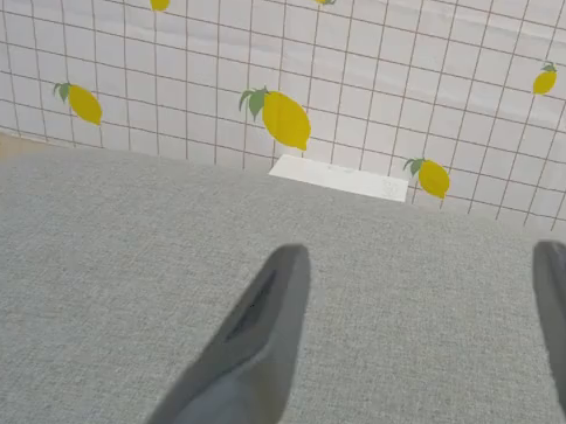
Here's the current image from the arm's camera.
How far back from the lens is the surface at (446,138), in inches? 35.4 in from the camera.
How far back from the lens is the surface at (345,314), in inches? 11.9 in from the camera.
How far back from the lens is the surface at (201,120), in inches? 39.4 in from the camera.
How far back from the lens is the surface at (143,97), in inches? 39.7 in from the camera.
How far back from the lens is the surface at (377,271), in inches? 13.4 in from the camera.
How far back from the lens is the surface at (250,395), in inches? 3.3 in from the camera.
